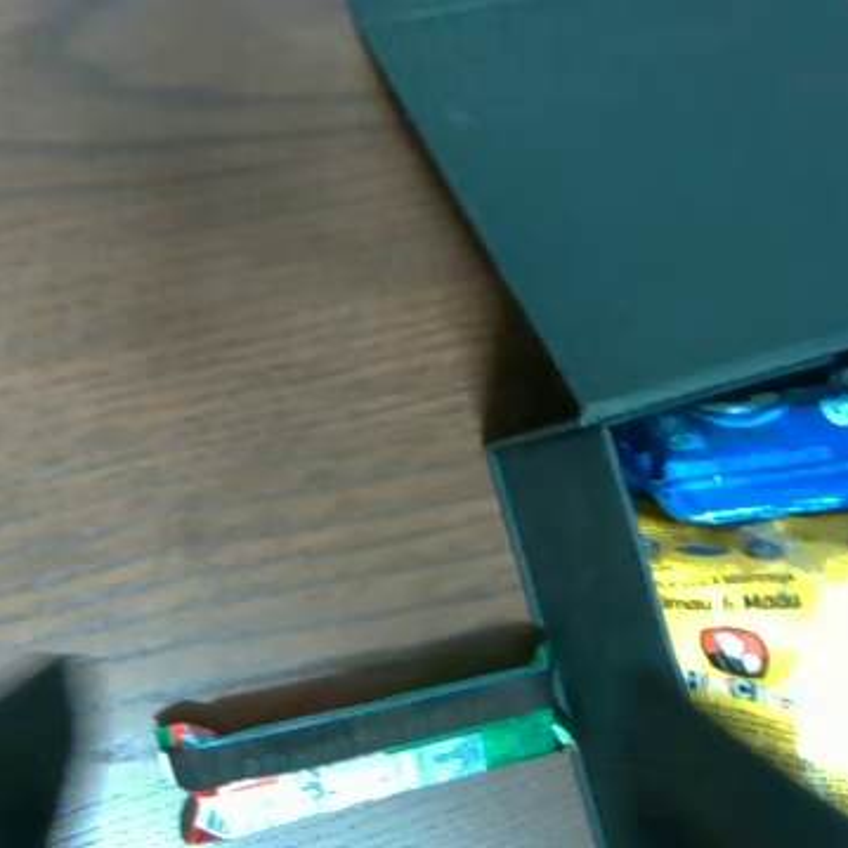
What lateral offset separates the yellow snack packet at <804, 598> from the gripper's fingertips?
0.127 m to the right
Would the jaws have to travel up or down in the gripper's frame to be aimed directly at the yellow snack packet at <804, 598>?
down
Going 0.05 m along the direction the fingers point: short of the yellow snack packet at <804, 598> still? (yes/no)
yes
